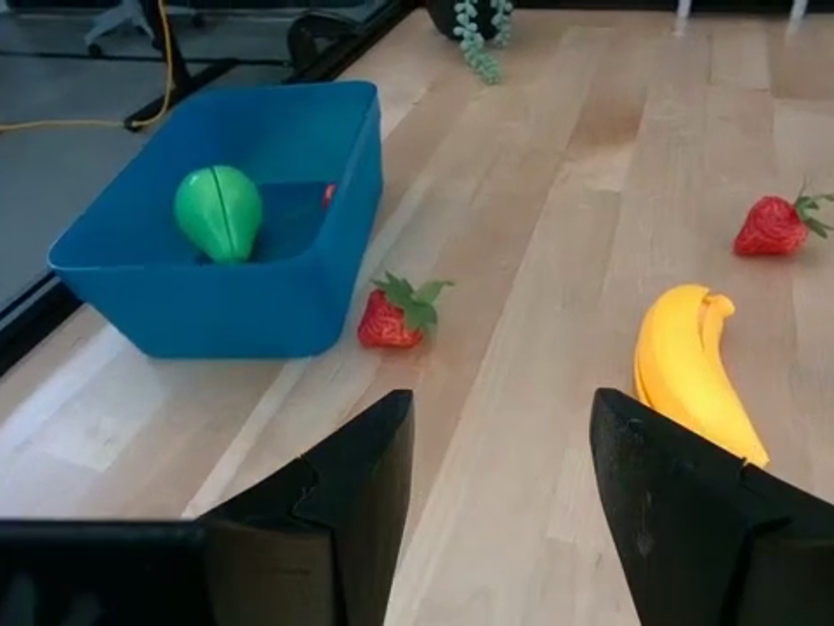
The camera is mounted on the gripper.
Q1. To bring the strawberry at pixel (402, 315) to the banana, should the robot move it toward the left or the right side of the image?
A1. right

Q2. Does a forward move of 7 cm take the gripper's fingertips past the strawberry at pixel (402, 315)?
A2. No.

